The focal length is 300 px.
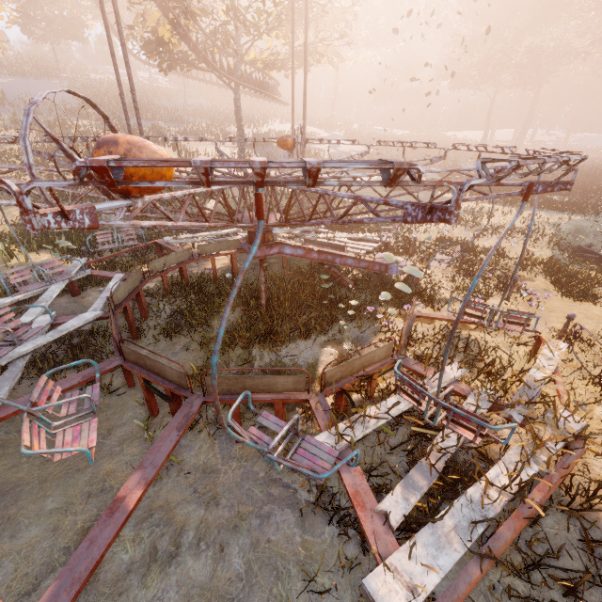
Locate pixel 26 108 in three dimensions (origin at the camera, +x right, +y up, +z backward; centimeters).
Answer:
(-179, 126, -197)

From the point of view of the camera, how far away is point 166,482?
177 inches

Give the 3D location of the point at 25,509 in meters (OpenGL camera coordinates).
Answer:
(-3.74, -2.83, -4.09)

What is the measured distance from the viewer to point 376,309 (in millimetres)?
8008

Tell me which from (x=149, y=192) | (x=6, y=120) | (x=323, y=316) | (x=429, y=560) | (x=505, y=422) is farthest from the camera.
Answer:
(x=6, y=120)

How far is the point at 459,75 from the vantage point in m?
48.3

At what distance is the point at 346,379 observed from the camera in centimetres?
493

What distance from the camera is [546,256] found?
12195 millimetres

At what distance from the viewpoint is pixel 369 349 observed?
22.1 ft

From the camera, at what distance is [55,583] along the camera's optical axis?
2.66 meters

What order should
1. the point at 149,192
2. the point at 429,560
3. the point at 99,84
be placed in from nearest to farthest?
the point at 149,192
the point at 429,560
the point at 99,84

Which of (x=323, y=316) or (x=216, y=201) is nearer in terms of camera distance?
(x=216, y=201)

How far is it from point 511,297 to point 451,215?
8.38 metres

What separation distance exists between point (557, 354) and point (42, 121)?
42.4 meters

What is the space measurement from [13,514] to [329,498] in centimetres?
423

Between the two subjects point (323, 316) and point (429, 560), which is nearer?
point (429, 560)

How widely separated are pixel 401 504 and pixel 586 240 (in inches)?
684

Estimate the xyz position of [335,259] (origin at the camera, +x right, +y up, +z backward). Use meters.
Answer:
(0.91, 1.11, -7.97)

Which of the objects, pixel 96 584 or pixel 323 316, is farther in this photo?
pixel 323 316

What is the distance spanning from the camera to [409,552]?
8.57 ft

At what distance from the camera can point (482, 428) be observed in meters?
3.07

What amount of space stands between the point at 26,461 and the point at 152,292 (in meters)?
4.63

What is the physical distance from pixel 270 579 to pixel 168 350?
5433 mm
